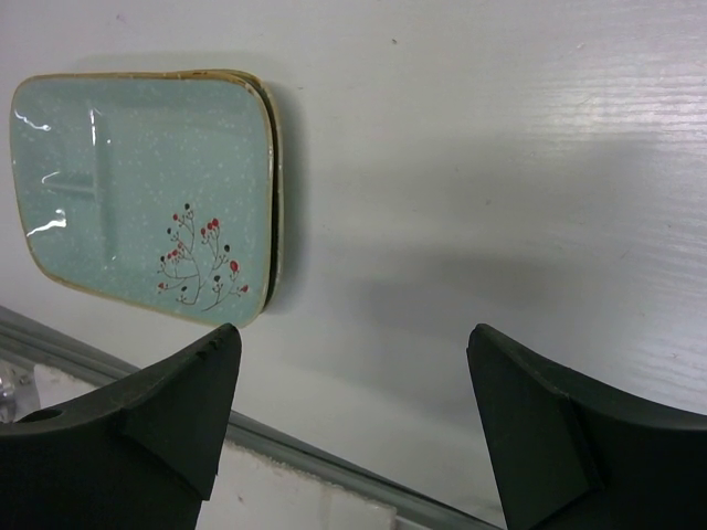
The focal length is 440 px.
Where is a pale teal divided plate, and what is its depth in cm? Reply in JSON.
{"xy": [141, 182], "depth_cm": 26.7}
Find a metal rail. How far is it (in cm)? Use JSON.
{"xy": [333, 454], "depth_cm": 27.2}
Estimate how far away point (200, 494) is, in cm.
11.0
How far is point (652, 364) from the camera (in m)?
0.174
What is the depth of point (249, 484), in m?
0.309
